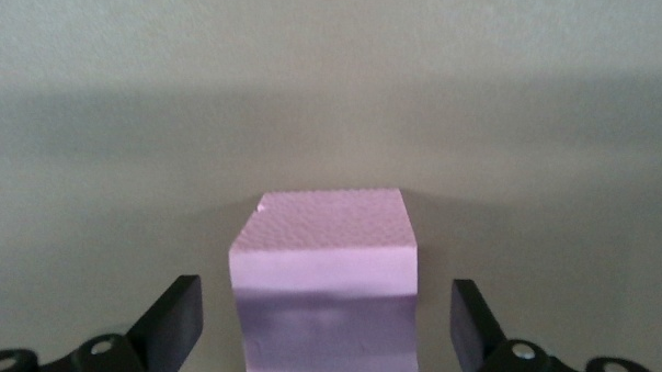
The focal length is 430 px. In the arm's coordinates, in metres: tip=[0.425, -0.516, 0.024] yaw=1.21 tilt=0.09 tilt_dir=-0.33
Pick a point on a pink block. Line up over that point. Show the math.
Pink block: at (324, 289)
Where the gripper would land: (327, 300)
Error right in the picture ≈ 0.002 m
Error up in the picture ≈ 0.023 m
Picture right, in the arm's axes = (cos(yaw), sin(yaw)) = (cos(1.21), sin(1.21)) = (0.353, 0.936)
Picture up, in the arm's axes = (-sin(yaw), cos(yaw)) = (-0.936, 0.353)
Move = error right × picture right + error up × picture up = 0.002 × (0.353, 0.936) + 0.023 × (-0.936, 0.353) = (-0.021, 0.010) m
Target = tip + move = (0.425, -0.516) + (-0.021, 0.010) = (0.404, -0.506) m
Distance to move = √((-0.021)² + 0.010²) = 0.023 m
Lined up before the move (within 0.02 m)? 0.023 ≥ 0.02, so no
